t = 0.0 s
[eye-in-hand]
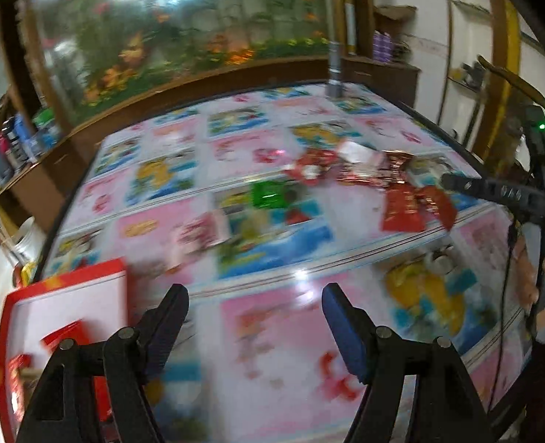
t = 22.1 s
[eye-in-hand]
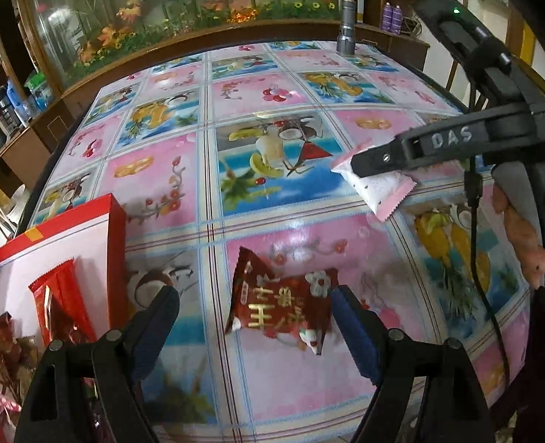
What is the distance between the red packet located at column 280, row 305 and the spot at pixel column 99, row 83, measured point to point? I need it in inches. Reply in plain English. Estimated: 55.2 inches.
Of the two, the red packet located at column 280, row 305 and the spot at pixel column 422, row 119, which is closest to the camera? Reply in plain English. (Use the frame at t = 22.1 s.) That would be the red packet located at column 280, row 305.
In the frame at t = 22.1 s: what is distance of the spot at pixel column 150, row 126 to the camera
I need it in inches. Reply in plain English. That's 10.5 inches.
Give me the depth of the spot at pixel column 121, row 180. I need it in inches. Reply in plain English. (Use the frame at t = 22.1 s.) The depth is 8.3 inches.
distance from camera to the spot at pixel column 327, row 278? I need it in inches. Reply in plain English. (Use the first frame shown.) It's about 7.9 inches away.
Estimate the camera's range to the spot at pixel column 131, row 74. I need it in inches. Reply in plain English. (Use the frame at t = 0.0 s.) About 34.6 inches.
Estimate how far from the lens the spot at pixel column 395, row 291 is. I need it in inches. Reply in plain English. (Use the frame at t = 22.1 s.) Looks like 5.4 inches.
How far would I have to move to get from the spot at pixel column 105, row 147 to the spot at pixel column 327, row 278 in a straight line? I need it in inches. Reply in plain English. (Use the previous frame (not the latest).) That's roughly 23.8 inches.
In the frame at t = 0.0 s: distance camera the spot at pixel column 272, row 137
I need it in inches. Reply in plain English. I'd estimate 14.8 inches.
